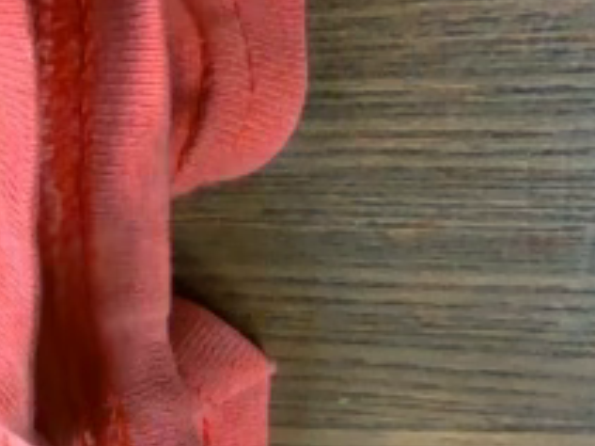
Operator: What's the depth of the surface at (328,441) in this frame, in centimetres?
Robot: 13.7 cm
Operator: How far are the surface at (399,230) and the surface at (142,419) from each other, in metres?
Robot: 0.039 m
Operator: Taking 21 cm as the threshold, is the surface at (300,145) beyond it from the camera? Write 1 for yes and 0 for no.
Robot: 0
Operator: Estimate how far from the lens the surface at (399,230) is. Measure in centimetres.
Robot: 11.7 cm
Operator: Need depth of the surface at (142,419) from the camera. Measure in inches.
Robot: 4.5 in
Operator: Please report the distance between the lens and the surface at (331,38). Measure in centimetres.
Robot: 10.4 cm
